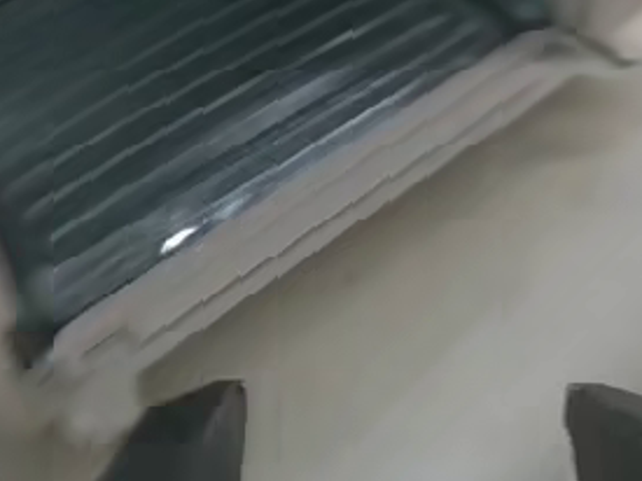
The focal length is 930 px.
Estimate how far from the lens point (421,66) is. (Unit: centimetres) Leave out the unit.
32.5
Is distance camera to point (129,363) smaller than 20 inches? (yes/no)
Yes
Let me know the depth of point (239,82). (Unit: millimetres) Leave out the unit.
320
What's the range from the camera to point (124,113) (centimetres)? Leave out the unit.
31.2
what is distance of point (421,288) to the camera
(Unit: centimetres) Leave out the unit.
29.5
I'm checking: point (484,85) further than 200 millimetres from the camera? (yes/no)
Yes
